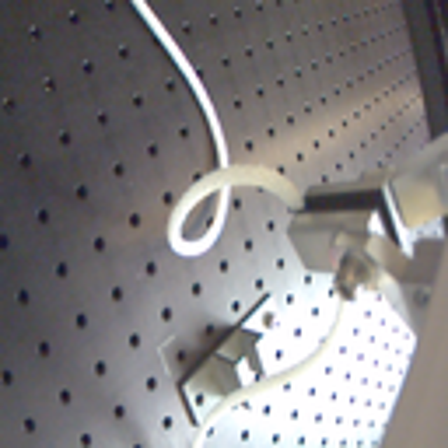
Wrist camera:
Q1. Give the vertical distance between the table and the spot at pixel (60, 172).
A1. 0.0cm

